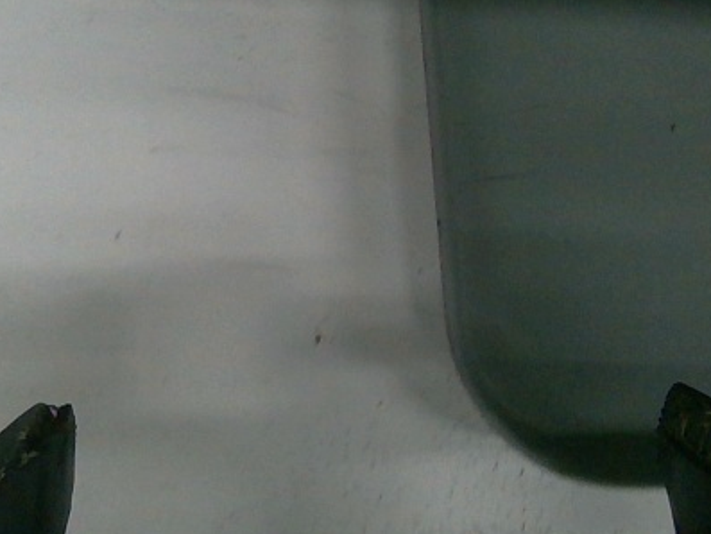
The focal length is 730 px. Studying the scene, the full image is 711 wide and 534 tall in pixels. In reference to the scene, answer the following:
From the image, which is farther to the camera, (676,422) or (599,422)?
(599,422)

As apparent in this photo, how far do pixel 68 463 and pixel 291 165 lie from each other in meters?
0.08

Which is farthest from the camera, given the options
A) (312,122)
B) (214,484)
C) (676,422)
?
(312,122)

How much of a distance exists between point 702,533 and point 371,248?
8.1cm

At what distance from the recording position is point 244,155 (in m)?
0.15

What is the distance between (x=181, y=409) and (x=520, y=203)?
82 millimetres

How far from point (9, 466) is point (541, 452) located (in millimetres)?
102

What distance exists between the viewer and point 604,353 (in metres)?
0.15

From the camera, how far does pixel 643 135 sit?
16.7 centimetres

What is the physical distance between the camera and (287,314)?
148mm

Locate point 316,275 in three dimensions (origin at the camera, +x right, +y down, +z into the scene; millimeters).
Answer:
(-8, 2, 151)

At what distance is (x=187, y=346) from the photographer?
142mm

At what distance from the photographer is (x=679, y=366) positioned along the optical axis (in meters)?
0.15

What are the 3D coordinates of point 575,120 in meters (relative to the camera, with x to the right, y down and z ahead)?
(0.048, -0.032, 0.164)

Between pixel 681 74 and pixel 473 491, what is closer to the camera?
pixel 473 491

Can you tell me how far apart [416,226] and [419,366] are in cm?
3.0

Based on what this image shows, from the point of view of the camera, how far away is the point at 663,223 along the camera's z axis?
0.533 ft

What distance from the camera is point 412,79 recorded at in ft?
0.55

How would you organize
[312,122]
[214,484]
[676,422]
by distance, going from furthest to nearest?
[312,122] → [214,484] → [676,422]

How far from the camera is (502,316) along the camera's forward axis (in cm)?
15.1

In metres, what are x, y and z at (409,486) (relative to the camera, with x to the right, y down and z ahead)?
(0.010, 0.043, 0.145)

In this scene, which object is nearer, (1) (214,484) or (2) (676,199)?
(1) (214,484)

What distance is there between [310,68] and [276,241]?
4.1cm
